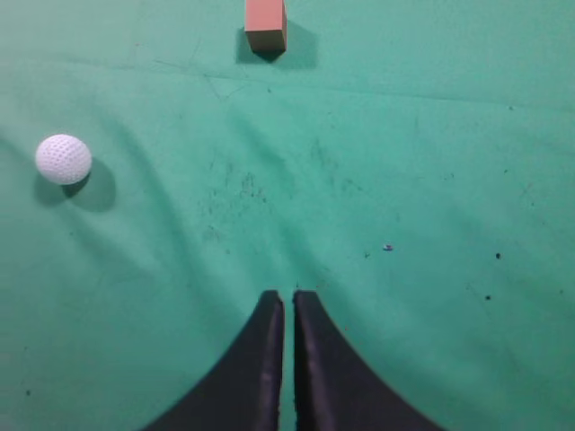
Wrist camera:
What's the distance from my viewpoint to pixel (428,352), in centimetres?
About 30.7 cm.
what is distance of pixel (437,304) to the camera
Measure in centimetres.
About 31.4 cm.
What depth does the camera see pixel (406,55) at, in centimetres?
About 36.5 cm.
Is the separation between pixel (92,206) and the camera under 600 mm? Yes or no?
Yes.
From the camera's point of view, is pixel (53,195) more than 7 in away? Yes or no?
Yes.
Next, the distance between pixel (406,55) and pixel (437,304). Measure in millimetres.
About 200 mm.
